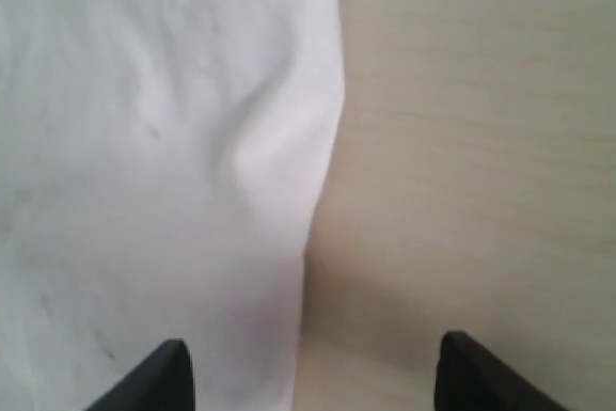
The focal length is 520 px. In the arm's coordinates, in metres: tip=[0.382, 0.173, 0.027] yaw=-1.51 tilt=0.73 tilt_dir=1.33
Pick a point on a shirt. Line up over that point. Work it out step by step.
Shirt: at (131, 192)
Spot straight below the gripper: (390, 342)
Error right in the picture ≈ -0.100 m
Error up in the picture ≈ 0.034 m
Picture right, in the arm's axes = (cos(yaw), sin(yaw)) = (cos(-1.51), sin(-1.51)) = (0.061, -0.998)
Picture up, in the arm's axes = (-sin(yaw), cos(yaw)) = (0.998, 0.061)
Move = error right · picture right + error up · picture up = -0.100 · (0.061, -0.998) + 0.034 · (0.998, 0.061) = (0.028, 0.102) m
Target = tip + move = (0.382, 0.173) + (0.028, 0.102) = (0.410, 0.275) m
Distance to move = √(0.028² + 0.102²) = 0.106 m
Lined up before moving (within 0.02 m)? 0.106 ≥ 0.02, so no
